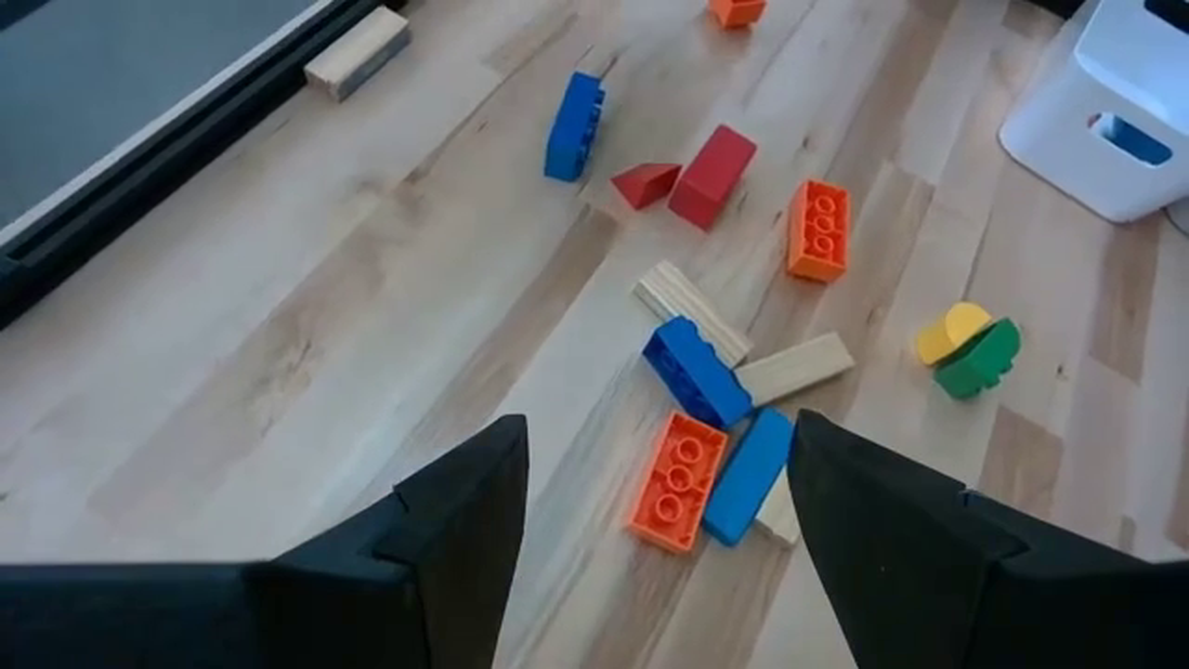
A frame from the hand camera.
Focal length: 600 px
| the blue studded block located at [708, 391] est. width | 32 millimeters |
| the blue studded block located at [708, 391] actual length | 65 millimeters |
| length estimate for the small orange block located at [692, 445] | 68 millimeters |
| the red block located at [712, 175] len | 67 millimeters |
